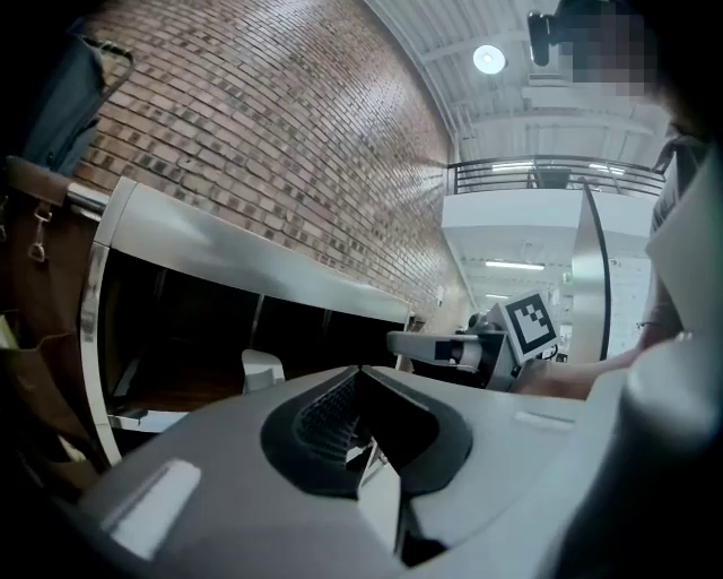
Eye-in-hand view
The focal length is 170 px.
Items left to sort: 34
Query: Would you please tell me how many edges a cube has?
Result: Twelve edges
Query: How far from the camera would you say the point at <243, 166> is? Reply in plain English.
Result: The point at <243, 166> appears at a camera distance of 0.55 metres.
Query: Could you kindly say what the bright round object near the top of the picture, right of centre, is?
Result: It is a round ceiling light.
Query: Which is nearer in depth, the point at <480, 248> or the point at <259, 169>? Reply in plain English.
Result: Between the point at <480, 248> and the point at <259, 169>, the one closer to the camera is the point at <259, 169>.
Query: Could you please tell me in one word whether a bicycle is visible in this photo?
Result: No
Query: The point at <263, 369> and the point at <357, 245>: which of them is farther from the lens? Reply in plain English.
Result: Of the point at <263, 369> and the point at <357, 245>, the camera is farther from the point at <357, 245>.
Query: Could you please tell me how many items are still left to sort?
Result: There are 34 items left to sort.
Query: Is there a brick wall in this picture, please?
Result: Yes, there is.
